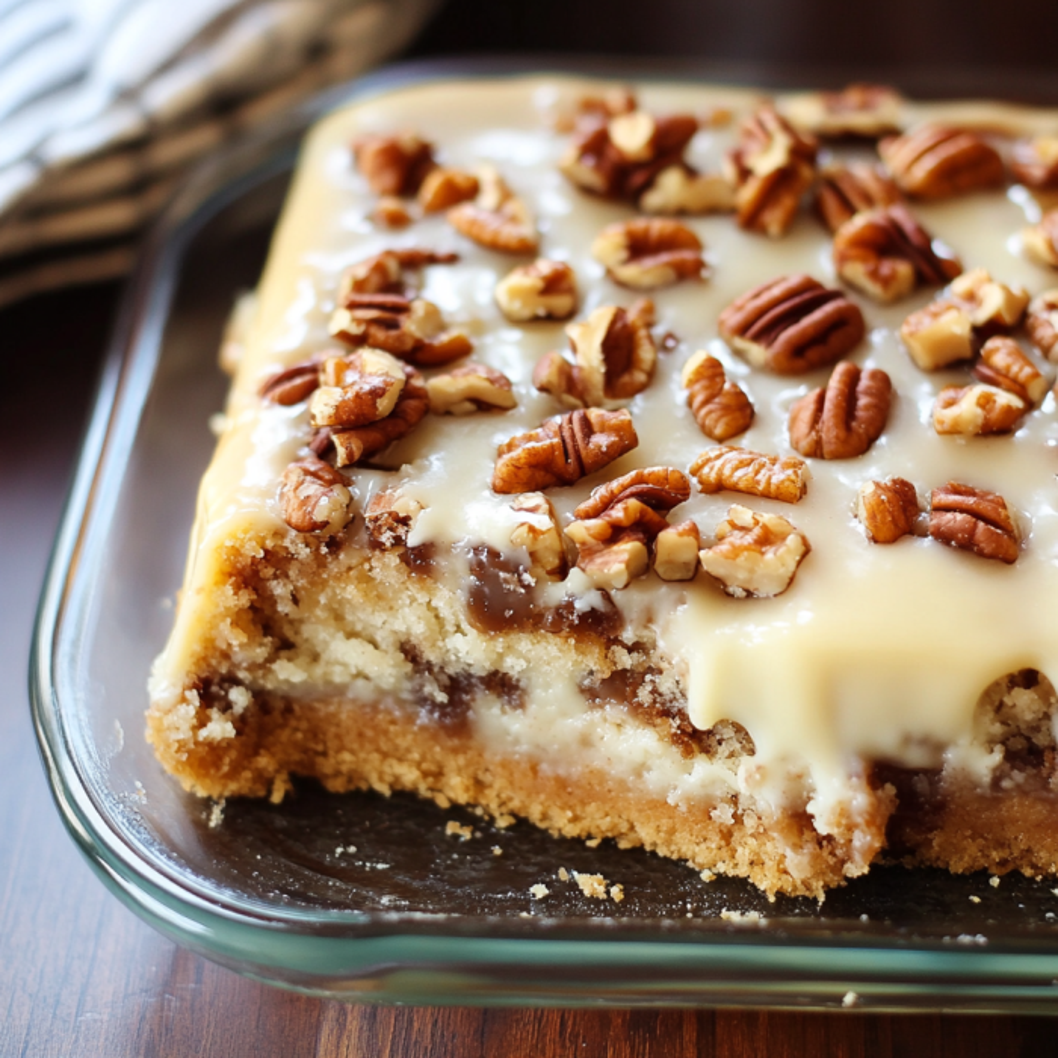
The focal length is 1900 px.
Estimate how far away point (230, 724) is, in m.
0.335
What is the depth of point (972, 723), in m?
0.304
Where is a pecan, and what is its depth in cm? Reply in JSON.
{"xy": [792, 325], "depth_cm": 34.1}
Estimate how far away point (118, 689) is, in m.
0.341
